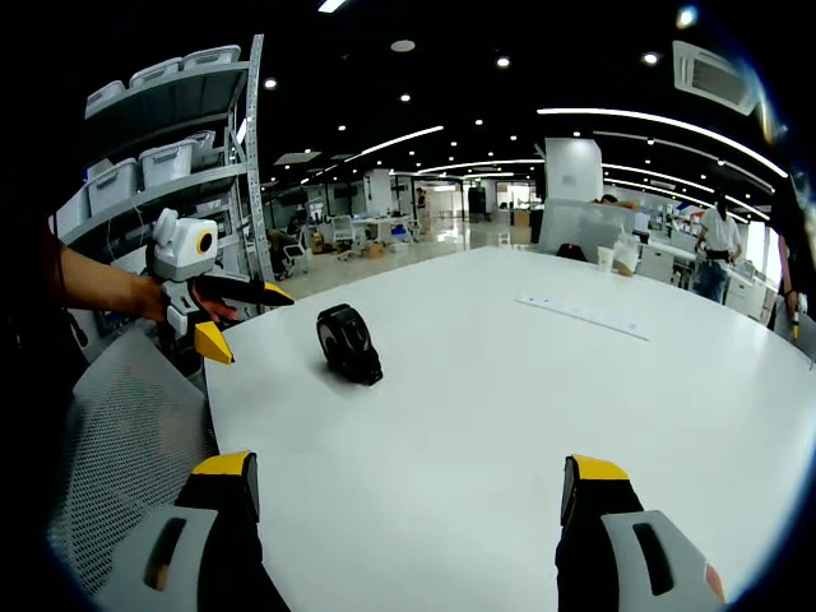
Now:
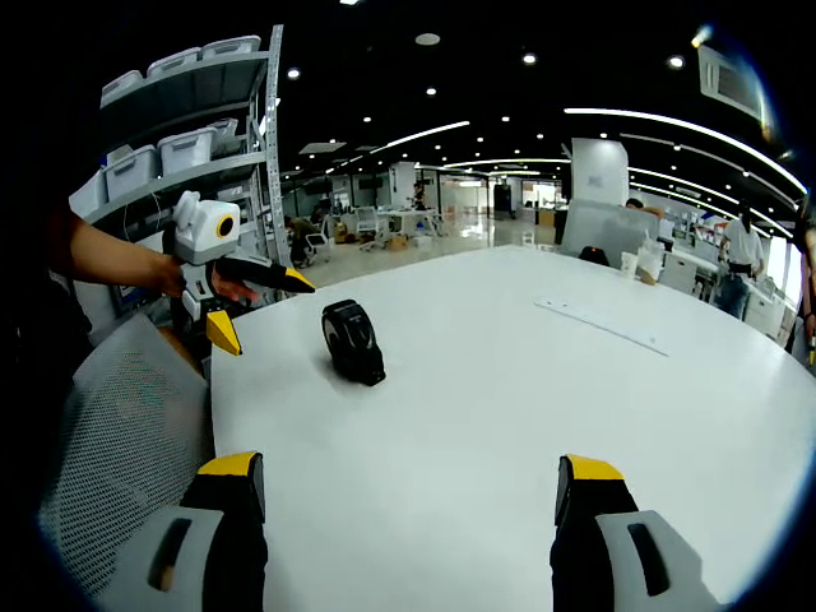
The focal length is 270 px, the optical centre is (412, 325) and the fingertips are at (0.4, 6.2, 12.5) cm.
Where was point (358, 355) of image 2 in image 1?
[356, 357]
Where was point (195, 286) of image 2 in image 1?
[180, 301]
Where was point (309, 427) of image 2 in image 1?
[306, 430]
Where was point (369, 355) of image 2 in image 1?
[365, 356]
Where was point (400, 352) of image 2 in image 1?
[392, 354]
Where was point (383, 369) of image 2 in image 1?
[380, 369]
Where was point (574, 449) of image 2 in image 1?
[577, 449]
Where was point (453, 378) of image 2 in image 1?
[447, 374]
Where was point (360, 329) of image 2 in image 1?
[357, 331]
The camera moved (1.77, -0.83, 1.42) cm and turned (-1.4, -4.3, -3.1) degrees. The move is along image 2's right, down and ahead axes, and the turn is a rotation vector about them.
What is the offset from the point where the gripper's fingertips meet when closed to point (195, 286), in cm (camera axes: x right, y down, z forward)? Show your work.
Same point in image 1: (180, 301)
Lens distortion: too large to triangulate
Estimated depth ≈ 21.3 cm
Right of the camera ≈ -22.6 cm
Down from the camera ≈ -4.1 cm
Offset = (right, down, depth) - fingertips = (-22.6, -4.1, 21.3) - (0.4, 6.2, 12.5) = (-23.0, -10.3, 8.8) cm
Between the fingers? no
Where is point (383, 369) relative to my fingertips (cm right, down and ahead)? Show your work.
Same point in image 1: (380, 369)
Lens distortion: small
With the camera's turn undone = (380, 369) rotated by (1.4, 4.3, 3.1) degrees = (398, 361)
Parallax in x = 398 - 383 = 15 px
Pixels from centre = 398 - 412 = -14 px
Depth = (focal length × move right - pixels from centre × move ahead) / parallax = (270 × 1.77 - (-14) × 1.42) / 15 = (477.9 - (-19.88)) / 15 = 497.78 / 15 = 33.2 cm
Right of the camera ≈ -3.6 cm
Down from the camera ≈ 5.6 cm
Offset = (right, down, depth) - fingertips = (-3.6, 5.6, 33.2) - (0.4, 6.2, 12.5) = (-4.0, -0.6, 20.7) cm
Between the fingers? no
